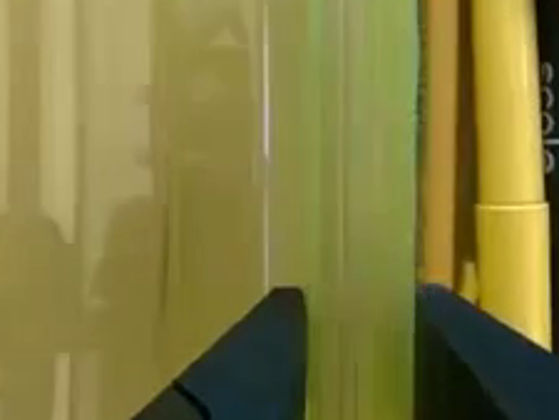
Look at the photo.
How far is the spot at pixel (465, 41) from where the picture was taken?
a: 25.6 centimetres b: 18.2 centimetres c: 36.0 centimetres d: 12.9 centimetres
-> d: 12.9 centimetres
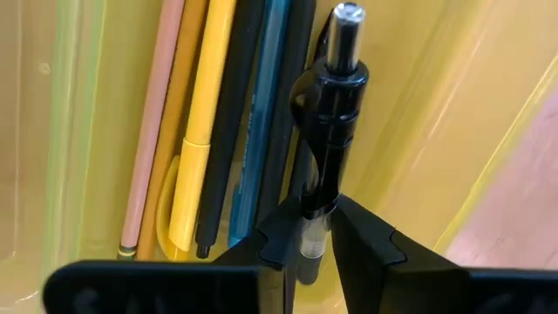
How far is the spot at pixel (84, 185) from where the picture was taken?
a: 11.6 centimetres b: 7.4 centimetres
-> a: 11.6 centimetres
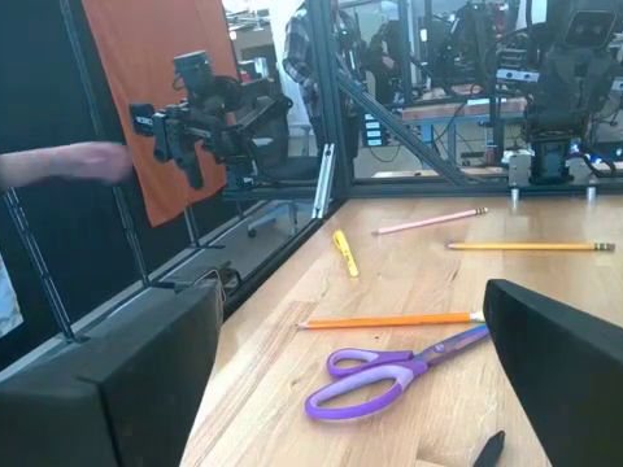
How far is the spot at pixel (155, 77) from where the picture was taken?
a: 576.1 centimetres b: 268.7 centimetres
-> b: 268.7 centimetres
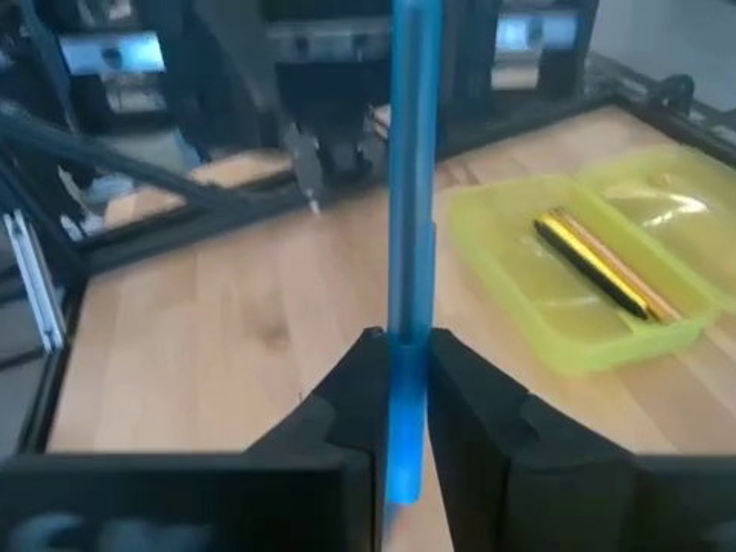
How far is the spot at pixel (293, 292) from where the picture was taken?
a: 51.8 centimetres b: 103.3 centimetres
-> a: 51.8 centimetres
